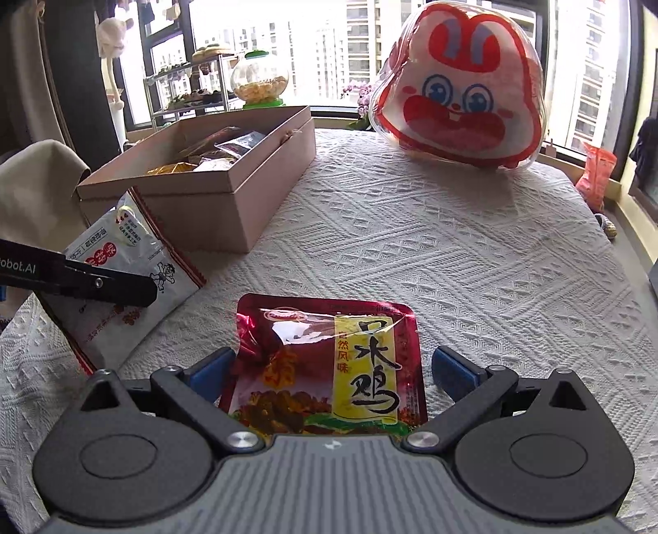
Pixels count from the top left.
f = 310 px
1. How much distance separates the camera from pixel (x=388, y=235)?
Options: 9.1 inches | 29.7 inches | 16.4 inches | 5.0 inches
9.1 inches
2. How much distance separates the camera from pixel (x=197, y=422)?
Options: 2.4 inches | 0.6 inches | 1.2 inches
2.4 inches
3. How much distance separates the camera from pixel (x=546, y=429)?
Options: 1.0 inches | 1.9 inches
1.9 inches
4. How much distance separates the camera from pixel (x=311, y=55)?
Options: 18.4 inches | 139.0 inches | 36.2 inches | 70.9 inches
70.9 inches
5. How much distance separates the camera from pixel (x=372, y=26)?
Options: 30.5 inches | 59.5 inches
59.5 inches
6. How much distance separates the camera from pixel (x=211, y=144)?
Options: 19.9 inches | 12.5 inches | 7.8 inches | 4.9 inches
12.5 inches
